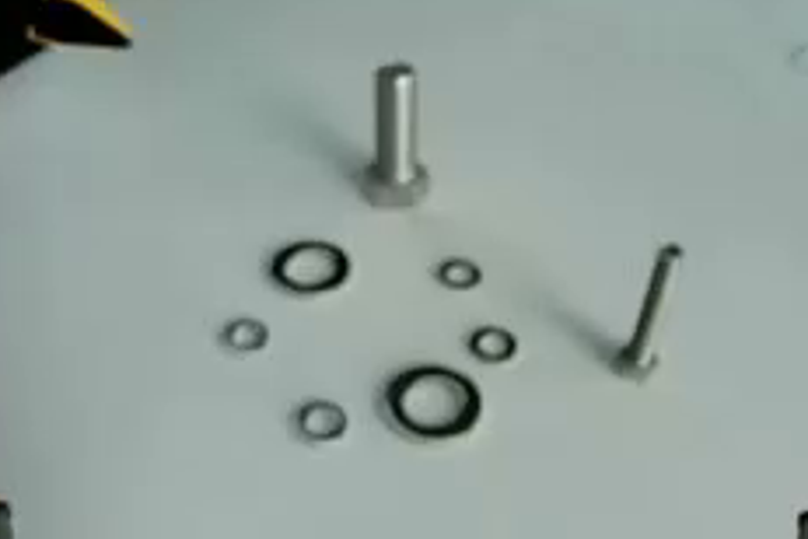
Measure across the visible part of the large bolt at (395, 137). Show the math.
Physical size ≈ 6.7 cm
Edges: (395, 64), (395, 204)
Apparent size = 204 − 64 = 140 px
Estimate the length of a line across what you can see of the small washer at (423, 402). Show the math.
Physical size ≈ 3.4 cm
Edges: (386, 402), (480, 402)
Apparent size = 480 − 386 = 94 px
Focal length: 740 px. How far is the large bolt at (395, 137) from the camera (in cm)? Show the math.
Depth = focal length × physical size ÷ apparent size = 740 × 6.7 ÷ 140 = 35.4 cm
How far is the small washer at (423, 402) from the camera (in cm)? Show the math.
Depth = focal length × physical size ÷ apparent size = 740 × 3.4 ÷ 94 = 26.8 cm
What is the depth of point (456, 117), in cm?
42.4
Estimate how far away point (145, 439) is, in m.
0.249
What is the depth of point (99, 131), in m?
0.418
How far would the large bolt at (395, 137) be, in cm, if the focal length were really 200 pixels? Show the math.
Depth = focal length × physical size ÷ apparent size = 200 × 6.7 ÷ 140 = 9.6 cm
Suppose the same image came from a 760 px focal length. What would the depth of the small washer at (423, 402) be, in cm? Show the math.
Depth = focal length × physical size ÷ apparent size = 760 × 3.4 ÷ 94 = 27.5 cm
